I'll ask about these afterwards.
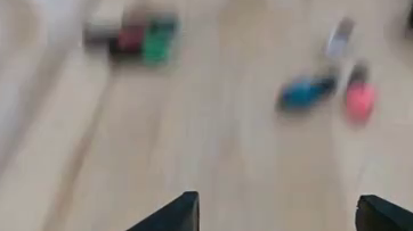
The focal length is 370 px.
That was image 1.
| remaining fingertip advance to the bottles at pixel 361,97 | 21.3cm |
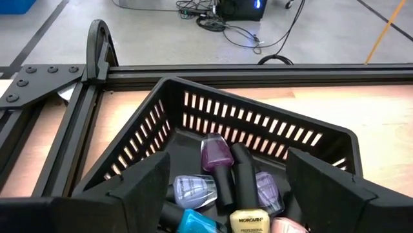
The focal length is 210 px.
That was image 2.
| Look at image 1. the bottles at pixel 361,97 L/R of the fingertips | right |
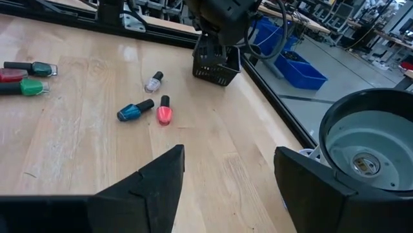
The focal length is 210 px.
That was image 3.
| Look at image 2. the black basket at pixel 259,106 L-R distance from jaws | right: 2.9cm |
